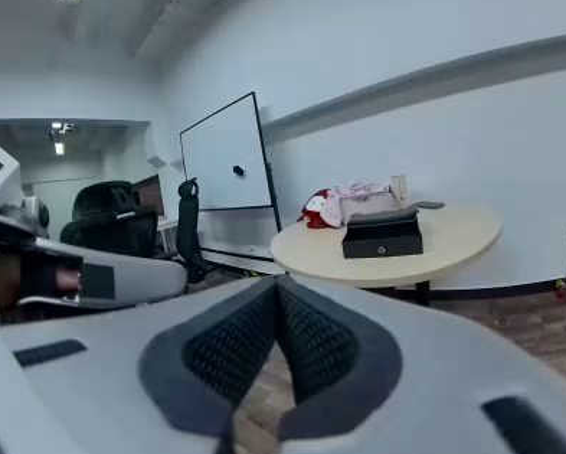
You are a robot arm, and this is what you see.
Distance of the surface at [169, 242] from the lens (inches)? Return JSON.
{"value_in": 122.2}
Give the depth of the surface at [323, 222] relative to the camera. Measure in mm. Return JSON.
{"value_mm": 1084}
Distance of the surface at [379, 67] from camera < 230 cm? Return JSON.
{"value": true}
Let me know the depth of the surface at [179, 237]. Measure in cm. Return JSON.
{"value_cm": 176.9}
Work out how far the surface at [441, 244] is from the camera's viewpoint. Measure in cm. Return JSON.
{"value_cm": 58.8}
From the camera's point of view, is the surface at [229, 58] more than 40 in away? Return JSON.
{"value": true}
